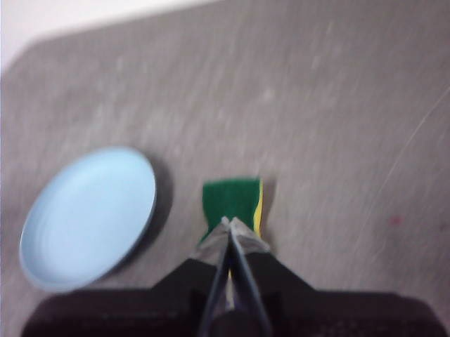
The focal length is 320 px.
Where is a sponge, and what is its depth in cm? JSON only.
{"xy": [236, 196], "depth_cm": 33.4}
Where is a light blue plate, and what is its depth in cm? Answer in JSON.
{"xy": [91, 214], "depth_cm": 43.8}
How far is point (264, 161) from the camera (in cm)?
39.5
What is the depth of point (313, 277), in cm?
30.0
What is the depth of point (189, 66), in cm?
56.9
